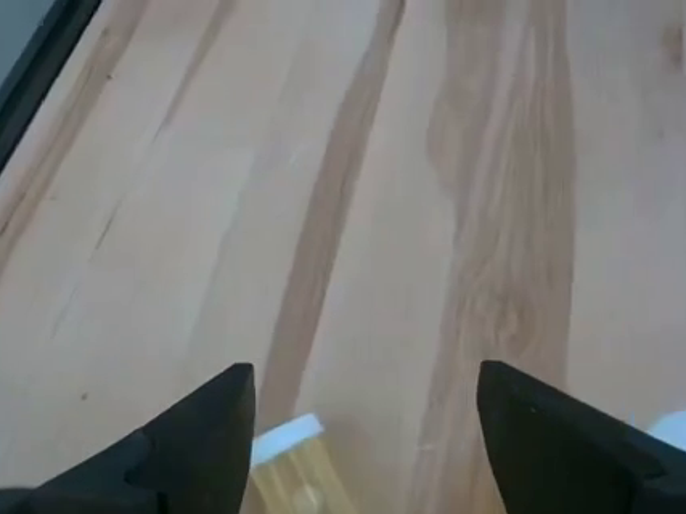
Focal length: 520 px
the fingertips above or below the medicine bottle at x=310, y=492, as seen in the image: Above
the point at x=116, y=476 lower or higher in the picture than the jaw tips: Lower
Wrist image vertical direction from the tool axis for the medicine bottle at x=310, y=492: Down
